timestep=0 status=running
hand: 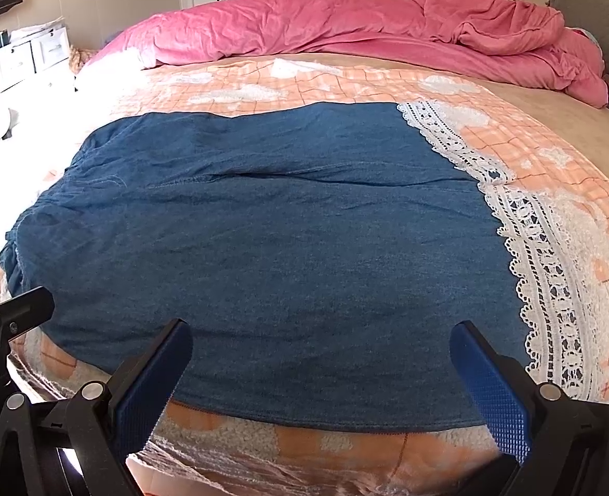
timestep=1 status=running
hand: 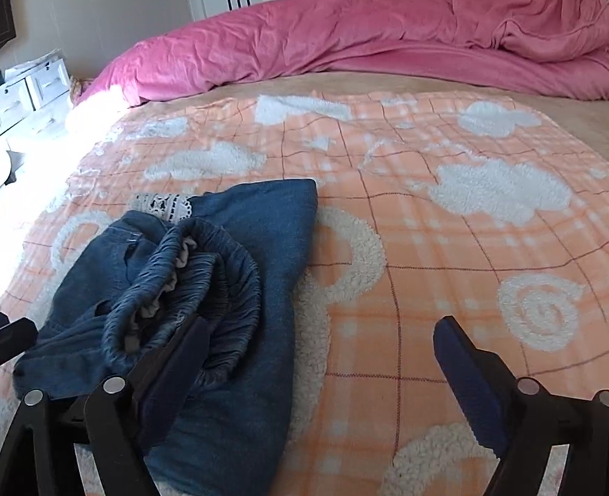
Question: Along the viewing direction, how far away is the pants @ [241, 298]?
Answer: about 16.9 cm

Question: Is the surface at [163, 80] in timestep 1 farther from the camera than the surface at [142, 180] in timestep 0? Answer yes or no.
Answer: yes

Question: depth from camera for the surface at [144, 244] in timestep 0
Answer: about 22.4 cm

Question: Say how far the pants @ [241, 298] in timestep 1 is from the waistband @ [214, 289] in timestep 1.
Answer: about 1.5 cm

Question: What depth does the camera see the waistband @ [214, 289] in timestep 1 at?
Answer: about 16.8 cm

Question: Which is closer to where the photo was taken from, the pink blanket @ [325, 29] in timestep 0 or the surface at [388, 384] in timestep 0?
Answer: the surface at [388, 384] in timestep 0

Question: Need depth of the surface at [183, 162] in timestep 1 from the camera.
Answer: about 39.0 cm

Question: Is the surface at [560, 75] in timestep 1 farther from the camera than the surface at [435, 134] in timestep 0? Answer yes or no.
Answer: yes

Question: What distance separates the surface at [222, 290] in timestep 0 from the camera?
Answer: about 19.3 cm

